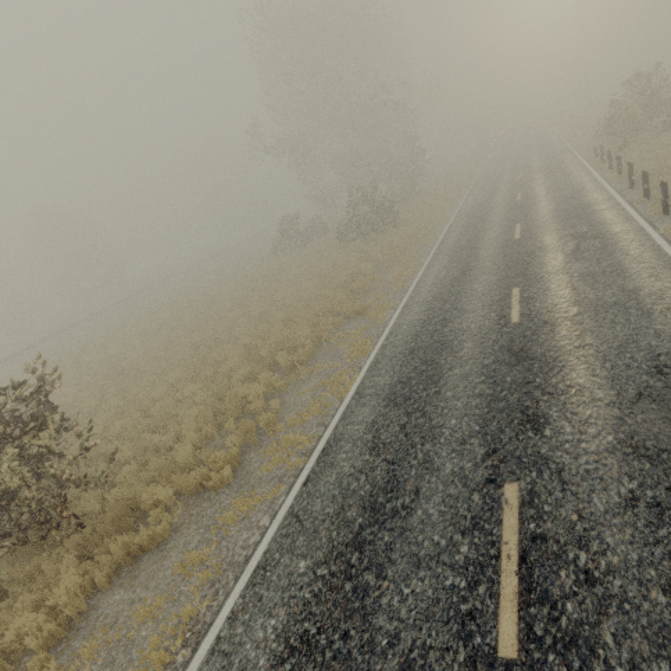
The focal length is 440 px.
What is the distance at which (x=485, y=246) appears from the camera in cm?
1668

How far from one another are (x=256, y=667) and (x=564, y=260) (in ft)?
39.5

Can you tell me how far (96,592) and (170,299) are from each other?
30.9m

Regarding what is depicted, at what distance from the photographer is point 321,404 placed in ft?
33.8

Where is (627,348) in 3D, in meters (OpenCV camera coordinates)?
(5.10, 0.23, 7.41)

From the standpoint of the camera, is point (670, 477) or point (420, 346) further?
point (420, 346)

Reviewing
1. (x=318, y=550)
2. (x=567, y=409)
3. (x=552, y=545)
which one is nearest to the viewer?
(x=552, y=545)

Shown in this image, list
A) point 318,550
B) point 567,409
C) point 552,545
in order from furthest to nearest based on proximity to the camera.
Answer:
point 567,409 > point 318,550 > point 552,545

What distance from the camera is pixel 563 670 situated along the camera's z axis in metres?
3.47

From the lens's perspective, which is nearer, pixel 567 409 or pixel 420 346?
pixel 567 409

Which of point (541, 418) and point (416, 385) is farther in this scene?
point (416, 385)

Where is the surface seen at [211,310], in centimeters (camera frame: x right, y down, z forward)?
(-683, -130, 2564)

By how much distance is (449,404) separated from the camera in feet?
25.8

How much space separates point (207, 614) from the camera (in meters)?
5.92
